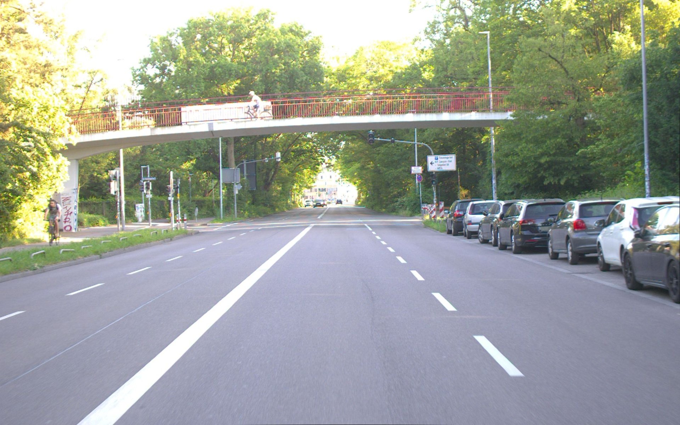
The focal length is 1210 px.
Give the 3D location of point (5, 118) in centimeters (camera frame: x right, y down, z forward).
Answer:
(-1314, -352, 4804)

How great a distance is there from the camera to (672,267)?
16.9m

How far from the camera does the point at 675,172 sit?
118 feet

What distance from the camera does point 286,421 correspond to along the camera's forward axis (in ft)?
27.0

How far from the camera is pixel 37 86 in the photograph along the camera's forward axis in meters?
49.0

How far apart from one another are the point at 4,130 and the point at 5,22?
8.60m

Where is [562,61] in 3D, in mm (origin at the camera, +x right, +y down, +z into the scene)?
(10319, -6712, 55672)

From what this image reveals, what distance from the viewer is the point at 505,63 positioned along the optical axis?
3013 inches

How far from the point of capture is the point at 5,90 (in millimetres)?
47428

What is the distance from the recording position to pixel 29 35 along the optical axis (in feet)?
168

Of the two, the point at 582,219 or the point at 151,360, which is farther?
the point at 582,219

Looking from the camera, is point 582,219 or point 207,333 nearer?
point 207,333

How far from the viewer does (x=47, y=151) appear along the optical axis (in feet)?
168

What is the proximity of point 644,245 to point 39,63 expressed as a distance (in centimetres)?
3637

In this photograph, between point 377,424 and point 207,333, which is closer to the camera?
point 377,424

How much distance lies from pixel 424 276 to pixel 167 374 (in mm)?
13033

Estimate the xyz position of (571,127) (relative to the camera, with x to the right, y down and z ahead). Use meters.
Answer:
(10.96, -3.76, 56.92)

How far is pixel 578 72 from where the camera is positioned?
54771mm

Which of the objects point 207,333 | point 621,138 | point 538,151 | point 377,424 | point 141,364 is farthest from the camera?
point 538,151

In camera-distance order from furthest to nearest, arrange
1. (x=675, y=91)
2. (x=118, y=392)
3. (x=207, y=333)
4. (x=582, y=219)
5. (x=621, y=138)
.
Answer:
(x=621, y=138), (x=675, y=91), (x=582, y=219), (x=207, y=333), (x=118, y=392)

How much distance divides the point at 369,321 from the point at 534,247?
19.0m

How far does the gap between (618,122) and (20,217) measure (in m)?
24.7

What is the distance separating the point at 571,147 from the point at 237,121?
17.4m
